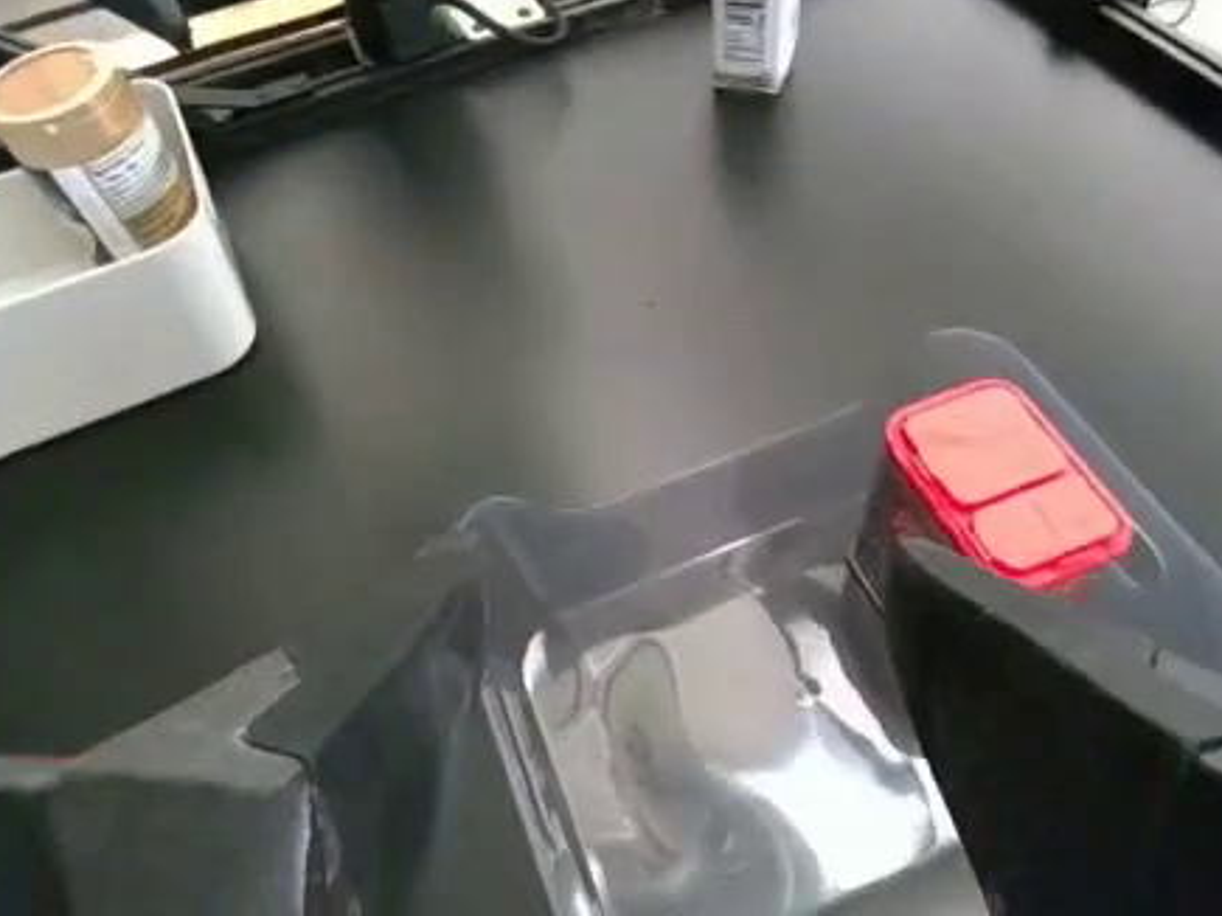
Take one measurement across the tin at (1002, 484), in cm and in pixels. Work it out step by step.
Actual size ≈ 7.0 cm
Endpoints: (928, 397), (1079, 575)
Apparent size = √((1079 − 928)² + (575 − 397)²) = 233 px
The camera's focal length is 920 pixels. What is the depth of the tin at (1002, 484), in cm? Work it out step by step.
Distance = focal length × actual size / apparent size = 920 × 7.0 / 233 = 27.6 cm
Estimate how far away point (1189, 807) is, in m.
0.059
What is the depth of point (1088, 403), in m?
0.405
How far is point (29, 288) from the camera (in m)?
0.490
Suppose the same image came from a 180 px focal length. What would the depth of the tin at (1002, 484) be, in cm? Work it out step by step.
Distance = focal length × actual size / apparent size = 180 × 7.0 / 233 = 5.4 cm
